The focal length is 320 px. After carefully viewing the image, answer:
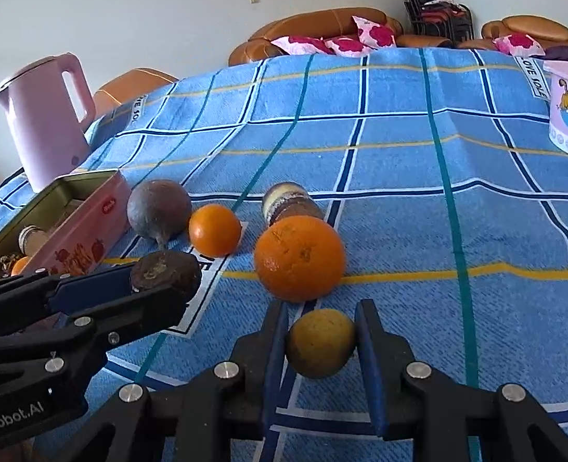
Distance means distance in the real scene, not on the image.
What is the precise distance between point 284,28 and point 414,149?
8.527 ft

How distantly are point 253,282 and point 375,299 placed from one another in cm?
7.1

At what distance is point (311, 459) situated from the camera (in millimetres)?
100

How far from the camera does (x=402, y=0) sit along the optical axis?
3.157 metres

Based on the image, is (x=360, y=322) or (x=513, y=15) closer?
(x=360, y=322)

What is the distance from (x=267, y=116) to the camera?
38.3 centimetres

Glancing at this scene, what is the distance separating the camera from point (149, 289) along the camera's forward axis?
12.8cm

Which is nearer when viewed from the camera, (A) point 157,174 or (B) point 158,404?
(B) point 158,404

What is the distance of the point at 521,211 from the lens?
165 mm

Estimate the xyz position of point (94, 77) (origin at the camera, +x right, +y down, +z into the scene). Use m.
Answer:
(-1.396, -1.073, 1.811)

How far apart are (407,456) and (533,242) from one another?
13.8 centimetres

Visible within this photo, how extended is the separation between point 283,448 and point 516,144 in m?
0.307

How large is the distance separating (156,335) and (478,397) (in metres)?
0.161

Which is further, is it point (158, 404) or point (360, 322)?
point (360, 322)

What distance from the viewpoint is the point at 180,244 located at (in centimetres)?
22.6

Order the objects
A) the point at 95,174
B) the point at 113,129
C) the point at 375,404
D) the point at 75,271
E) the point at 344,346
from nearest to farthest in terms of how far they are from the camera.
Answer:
the point at 375,404
the point at 344,346
the point at 75,271
the point at 95,174
the point at 113,129

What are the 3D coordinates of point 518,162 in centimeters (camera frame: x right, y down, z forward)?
(19.8, -5.8, 21.3)

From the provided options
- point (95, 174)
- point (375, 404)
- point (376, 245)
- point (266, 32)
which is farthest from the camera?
point (266, 32)

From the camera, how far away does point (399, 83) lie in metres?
0.339

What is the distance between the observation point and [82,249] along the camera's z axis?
0.219 meters

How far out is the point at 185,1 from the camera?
1944 mm

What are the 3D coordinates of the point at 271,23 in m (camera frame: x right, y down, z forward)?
(-0.151, -1.788, 2.354)

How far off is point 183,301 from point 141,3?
257.3 cm
